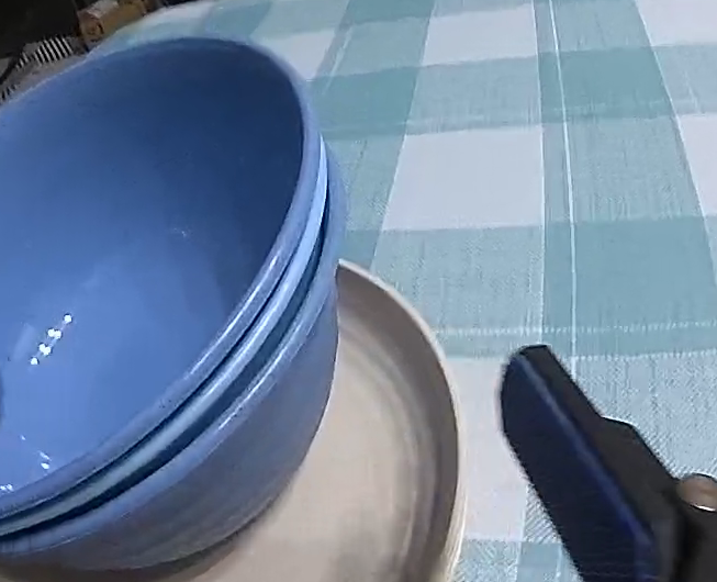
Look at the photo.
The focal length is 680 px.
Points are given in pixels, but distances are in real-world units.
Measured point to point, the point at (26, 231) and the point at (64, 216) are 1.7 cm apart.
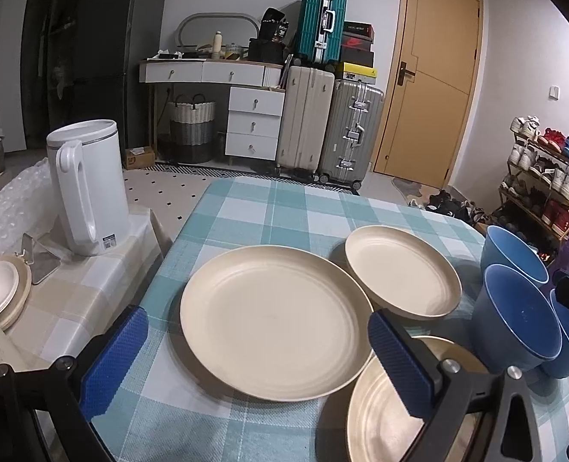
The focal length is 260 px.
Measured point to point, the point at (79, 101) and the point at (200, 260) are 266.0 cm apart.
